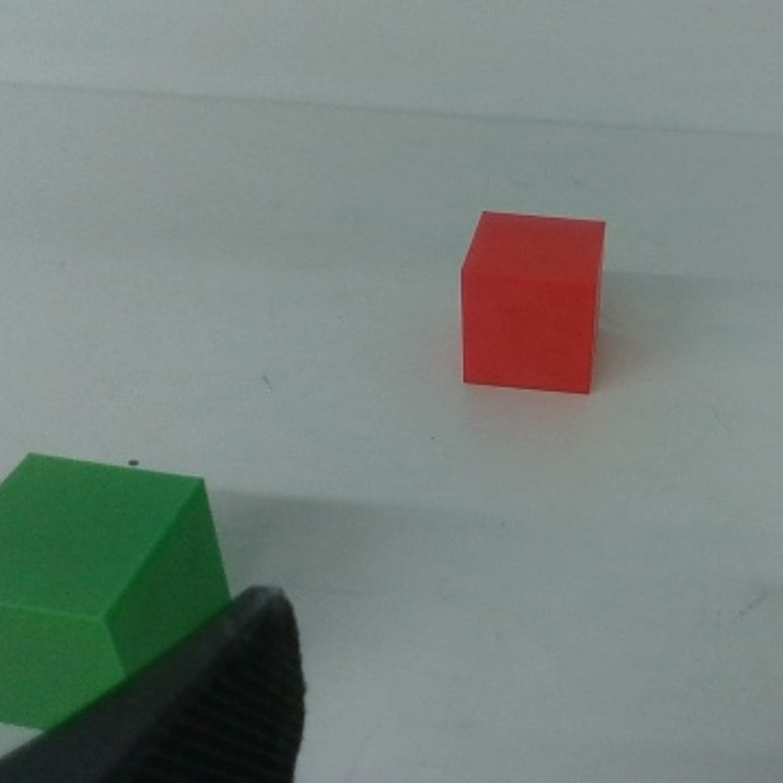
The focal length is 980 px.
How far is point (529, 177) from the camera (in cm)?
55.4
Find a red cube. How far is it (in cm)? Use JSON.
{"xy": [531, 301], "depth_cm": 35.8}
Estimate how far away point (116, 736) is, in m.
0.080
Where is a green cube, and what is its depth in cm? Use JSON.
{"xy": [68, 583], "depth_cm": 23.3}
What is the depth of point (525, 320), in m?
0.364
